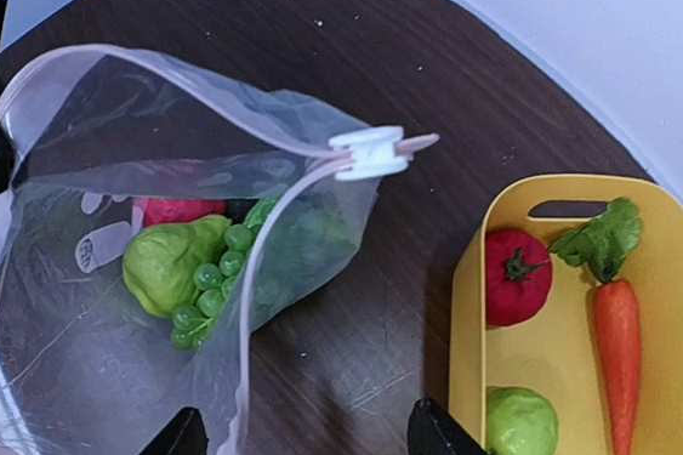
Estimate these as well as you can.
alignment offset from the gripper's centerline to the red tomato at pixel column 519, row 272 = right by 0.160 m, down by 0.070 m
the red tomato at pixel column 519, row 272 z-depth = 0.273 m
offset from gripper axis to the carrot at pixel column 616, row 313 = right by 0.272 m, down by 0.111 m
